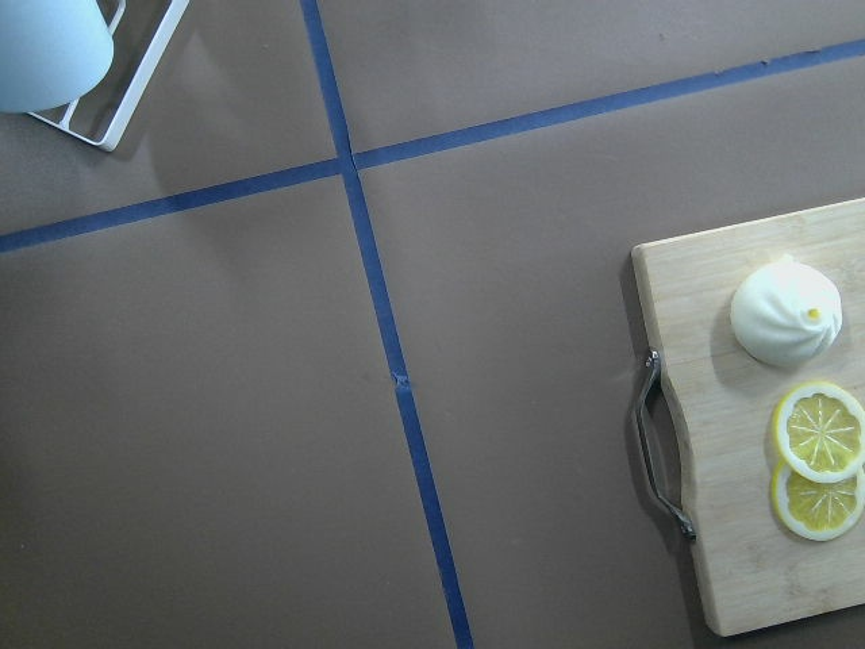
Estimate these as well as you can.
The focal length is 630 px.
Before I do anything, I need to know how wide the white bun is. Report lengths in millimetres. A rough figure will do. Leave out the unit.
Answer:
59
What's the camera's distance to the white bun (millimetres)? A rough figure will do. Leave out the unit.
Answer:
340
